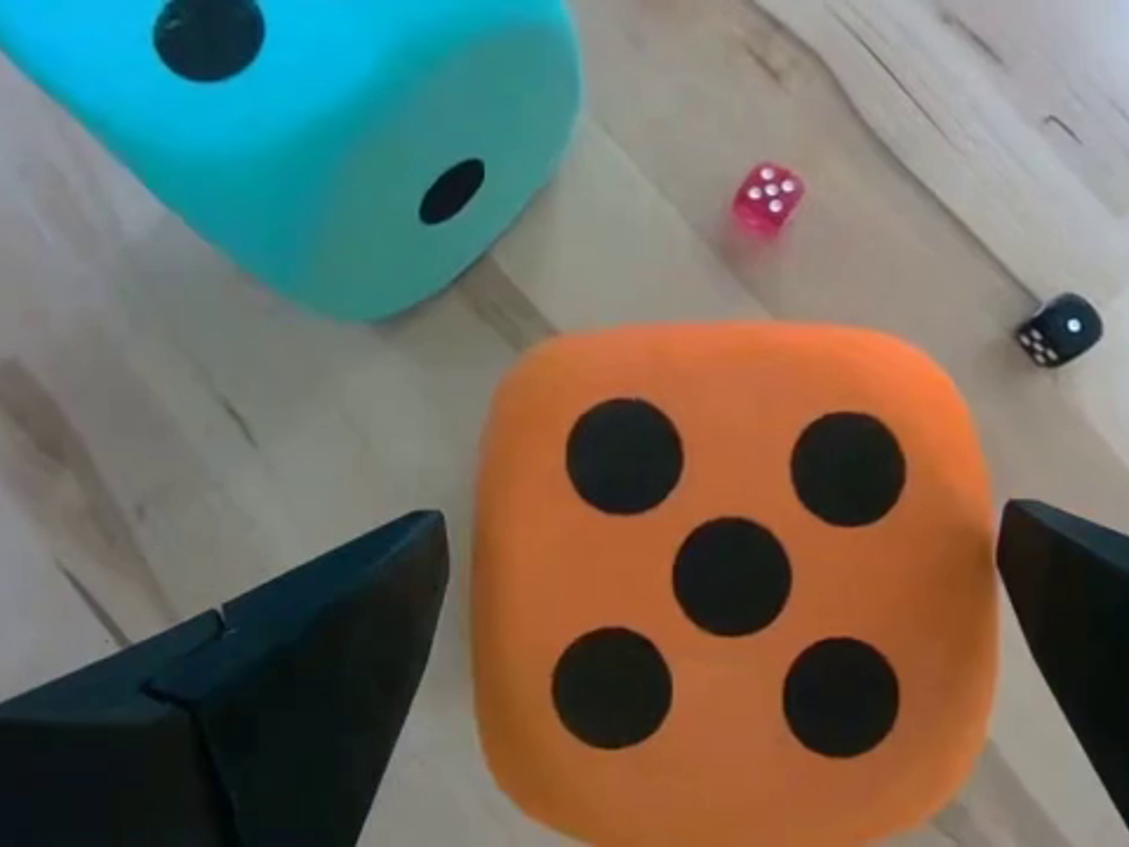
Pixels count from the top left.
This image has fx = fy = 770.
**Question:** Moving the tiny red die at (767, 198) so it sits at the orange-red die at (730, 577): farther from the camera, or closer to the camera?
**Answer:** closer

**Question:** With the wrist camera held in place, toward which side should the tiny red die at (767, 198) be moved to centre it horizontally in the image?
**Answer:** left

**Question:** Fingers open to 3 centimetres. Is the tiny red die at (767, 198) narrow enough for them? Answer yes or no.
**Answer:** yes

